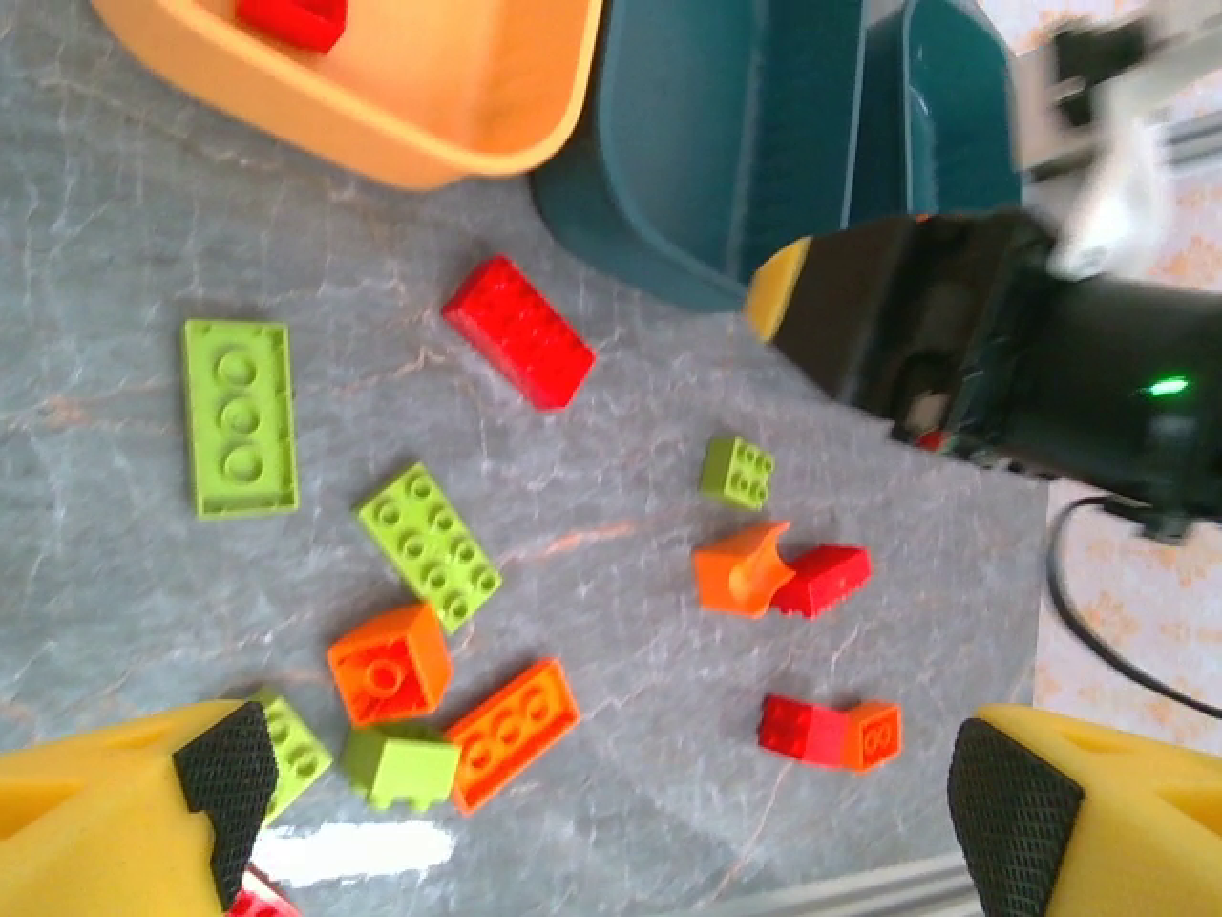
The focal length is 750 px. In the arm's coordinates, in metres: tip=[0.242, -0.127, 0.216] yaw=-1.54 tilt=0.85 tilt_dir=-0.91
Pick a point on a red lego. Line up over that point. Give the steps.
Red lego: at (503, 316)
Spot straight below the gripper: (198, 577)
Error right in the image ≈ 0.110 m
Error up in the image ≈ 0.098 m
Image right, in the arm's axes = (cos(yaw), sin(yaw)) = (cos(-1.54), sin(-1.54)) = (0.031, -1.000)
Image up, in the arm's axes = (-sin(yaw), cos(yaw)) = (1.000, 0.031)
Move = error right · image right + error up · image up = 0.110 · (0.031, -1.000) + 0.098 · (1.000, 0.031) = (0.101, -0.107) m
New position = tip + move = (0.242, -0.127) + (0.101, -0.107) = (0.343, -0.234) m
Length of the move = √(0.101² + (-0.107)²) = 0.147 m
Lined up before the move (within 0.02 m)? 0.147 ≥ 0.02, so no
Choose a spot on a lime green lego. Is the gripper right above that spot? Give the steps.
Lime green lego: at (235, 362)
Spot straight below the gripper: (198, 577)
Error right in the image ≈ 0.010 m
Error up in the image ≈ 0.073 m
Image right, in the arm's axes = (cos(yaw), sin(yaw)) = (cos(-1.54), sin(-1.54)) = (0.031, -1.000)
Image up, in the arm's axes = (-sin(yaw), cos(yaw)) = (1.000, 0.031)
Move = error right · image right + error up · image up = 0.010 · (0.031, -1.000) + 0.073 · (1.000, 0.031) = (0.073, -0.008) m
New position = tip + move = (0.242, -0.127) + (0.073, -0.008) = (0.315, -0.135) m
Length of the move = √(0.073² + (-0.008)²) = 0.073 m
Lined up (within 0.02 m)? 0.073 ≥ 0.02, so no
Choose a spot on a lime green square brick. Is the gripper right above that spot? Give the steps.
Lime green square brick: at (736, 476)
Spot straight below the gripper: (198, 577)
Error right in the image ≈ 0.250 m
Error up in the image ≈ 0.028 m
Image right, in the arm's axes = (cos(yaw), sin(yaw)) = (cos(-1.54), sin(-1.54)) = (0.031, -1.000)
Image up, in the arm's axes = (-sin(yaw), cos(yaw)) = (1.000, 0.031)
Move = error right · image right + error up · image up = 0.250 · (0.031, -1.000) + 0.028 · (1.000, 0.031) = (0.036, -0.249) m
New position = tip + move = (0.242, -0.127) + (0.036, -0.249) = (0.278, -0.376) m
Length of the move = √(0.036² + (-0.249)²) = 0.252 m
Lined up (within 0.02 m)? 0.252 ≥ 0.02, so no
